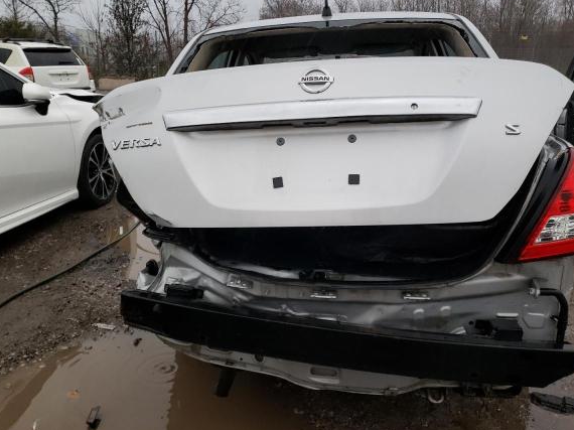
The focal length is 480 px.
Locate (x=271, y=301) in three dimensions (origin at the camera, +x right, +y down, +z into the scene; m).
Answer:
(-0.06, 0.32, 1.80)

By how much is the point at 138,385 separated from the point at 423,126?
1.91 meters

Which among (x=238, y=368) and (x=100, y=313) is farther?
(x=100, y=313)

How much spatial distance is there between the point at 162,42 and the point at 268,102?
22.5 metres

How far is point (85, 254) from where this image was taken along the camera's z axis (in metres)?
4.01

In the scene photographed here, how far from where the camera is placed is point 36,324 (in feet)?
9.88

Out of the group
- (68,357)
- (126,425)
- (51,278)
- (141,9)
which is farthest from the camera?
(141,9)

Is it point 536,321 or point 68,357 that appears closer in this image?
point 536,321

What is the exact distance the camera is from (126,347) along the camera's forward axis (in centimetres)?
280

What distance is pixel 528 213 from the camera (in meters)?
1.53

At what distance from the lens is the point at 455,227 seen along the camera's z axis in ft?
5.73

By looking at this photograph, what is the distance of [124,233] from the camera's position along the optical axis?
4.49 m

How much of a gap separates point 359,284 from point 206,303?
1.80ft

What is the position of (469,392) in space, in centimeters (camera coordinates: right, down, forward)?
(65, 63, 169)

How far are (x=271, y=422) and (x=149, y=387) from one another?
0.67 metres

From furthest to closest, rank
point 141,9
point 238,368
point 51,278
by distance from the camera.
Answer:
point 141,9 → point 51,278 → point 238,368

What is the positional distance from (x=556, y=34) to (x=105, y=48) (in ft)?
71.7

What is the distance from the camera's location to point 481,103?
1521mm

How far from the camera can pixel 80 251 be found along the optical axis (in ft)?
13.3

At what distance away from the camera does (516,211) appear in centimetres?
157

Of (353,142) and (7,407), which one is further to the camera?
(7,407)

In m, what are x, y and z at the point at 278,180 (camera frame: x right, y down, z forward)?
(-0.03, -0.12, 1.65)

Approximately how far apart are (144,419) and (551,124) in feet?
6.86
